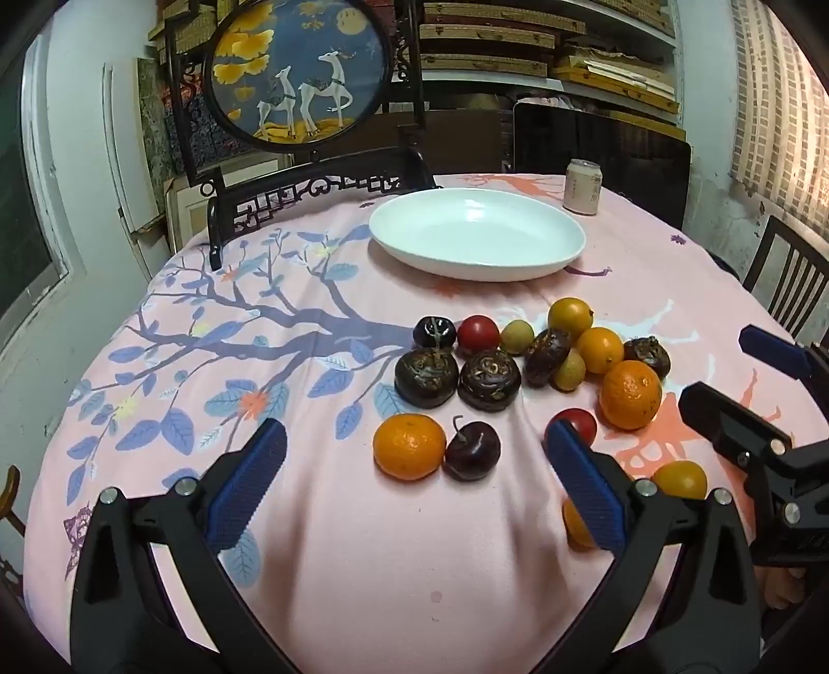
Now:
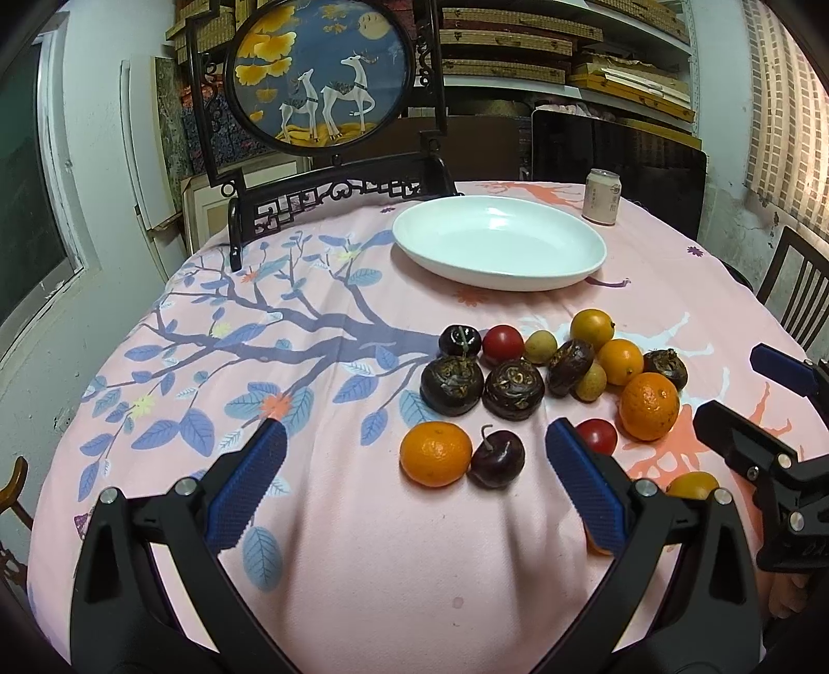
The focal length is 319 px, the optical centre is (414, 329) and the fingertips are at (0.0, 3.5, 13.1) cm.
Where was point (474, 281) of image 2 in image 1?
[451, 273]
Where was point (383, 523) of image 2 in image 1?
[357, 517]
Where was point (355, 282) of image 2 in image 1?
[331, 277]
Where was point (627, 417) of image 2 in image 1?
[608, 406]
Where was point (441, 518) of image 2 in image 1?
[416, 511]
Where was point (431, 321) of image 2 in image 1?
[406, 313]
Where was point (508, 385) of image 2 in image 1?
[482, 376]
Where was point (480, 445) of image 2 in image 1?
[454, 436]
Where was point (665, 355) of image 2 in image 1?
[646, 343]
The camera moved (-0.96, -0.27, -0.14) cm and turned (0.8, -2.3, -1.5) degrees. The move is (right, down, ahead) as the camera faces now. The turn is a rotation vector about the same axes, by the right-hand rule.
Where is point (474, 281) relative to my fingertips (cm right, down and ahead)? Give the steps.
Same point in image 1: (451, 273)
Lens distortion: small
With the camera's turn undone = (451, 273) rotated by (-0.8, 2.3, 1.5) degrees = (465, 278)
Disparity in x = 465 − 474 = -9 px, too small to triangulate
Depth by eye ≈ 28.0 cm
Right of the camera ≈ 5.4 cm
Down from the camera ≈ -4.3 cm
From the fingertips = (right, down, depth) − fingertips = (5.4, -4.3, 28.0) − (0.0, 3.5, 13.1) = (5.4, -7.8, 14.9) cm
Is that point where the fingertips would close? no
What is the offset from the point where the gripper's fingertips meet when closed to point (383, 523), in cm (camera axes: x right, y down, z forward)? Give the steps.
Same point in image 1: (357, 517)
Lens distortion: too large to triangulate
Depth by eye ≈ 14.4 cm
Right of the camera ≈ -1.6 cm
Down from the camera ≈ 10.1 cm
From the fingertips = (right, down, depth) − fingertips = (-1.6, 10.1, 14.4) − (0.0, 3.5, 13.1) = (-1.6, 6.6, 1.3) cm
Is that point where the fingertips would close? no
